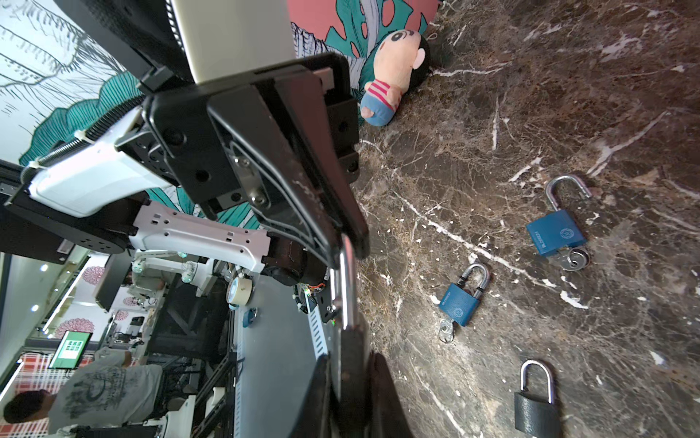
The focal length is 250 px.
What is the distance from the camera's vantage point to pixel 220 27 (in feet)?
0.33

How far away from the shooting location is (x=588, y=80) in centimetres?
27.8

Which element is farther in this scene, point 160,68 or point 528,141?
point 528,141

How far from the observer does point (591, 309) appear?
218 millimetres

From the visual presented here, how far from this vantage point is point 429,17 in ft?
1.96

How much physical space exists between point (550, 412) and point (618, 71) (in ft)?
1.07

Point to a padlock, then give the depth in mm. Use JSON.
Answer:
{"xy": [349, 356], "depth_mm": 71}

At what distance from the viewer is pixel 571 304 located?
0.751 feet

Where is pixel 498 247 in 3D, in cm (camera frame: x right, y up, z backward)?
(18.1, -2.3, -29.4)

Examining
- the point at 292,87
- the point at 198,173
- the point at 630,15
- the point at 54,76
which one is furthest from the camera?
the point at 54,76

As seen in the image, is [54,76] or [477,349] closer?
[477,349]

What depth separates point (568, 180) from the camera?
0.843 feet

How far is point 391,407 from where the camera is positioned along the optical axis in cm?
6.3

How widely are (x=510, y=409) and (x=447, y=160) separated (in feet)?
1.01

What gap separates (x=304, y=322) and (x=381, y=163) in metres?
0.36

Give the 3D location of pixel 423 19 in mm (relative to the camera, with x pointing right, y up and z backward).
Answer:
(185, 473, -597)

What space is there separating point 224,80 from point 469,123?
14.94 inches

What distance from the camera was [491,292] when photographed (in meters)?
0.28
